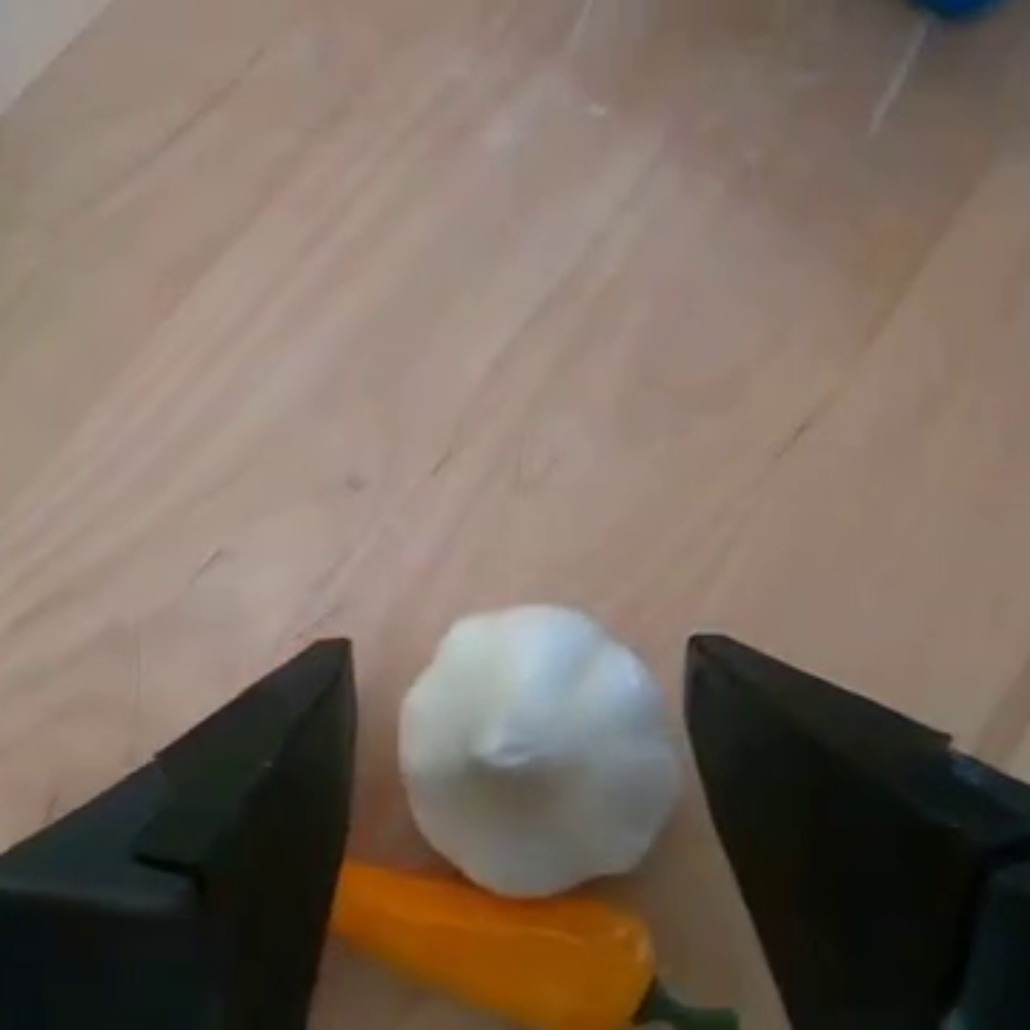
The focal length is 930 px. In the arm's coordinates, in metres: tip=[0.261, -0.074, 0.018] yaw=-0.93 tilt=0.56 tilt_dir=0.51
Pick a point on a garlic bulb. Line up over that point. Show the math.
Garlic bulb: at (539, 756)
Where the gripper would land: (511, 687)
Gap right in the picture ≈ 0.003 m
Gap up in the picture ≈ -0.009 m
Picture right, in the arm's axes = (cos(yaw), sin(yaw)) = (cos(-0.93), sin(-0.93)) = (0.598, -0.802)
Picture up, in the arm's axes = (-sin(yaw), cos(yaw)) = (0.802, 0.598)
Move = gap right × picture right + gap up × picture up = 0.003 × (0.598, -0.802) + (-0.009) × (0.802, 0.598) = (-0.005, -0.008) m
Target = tip + move = (0.261, -0.074) + (-0.005, -0.008) = (0.256, -0.082) m
Length of the move = √((-0.005)² + (-0.008)²) = 0.009 m
Lined up before moving (within 0.02 m)? 0.009 < 0.02, so yes
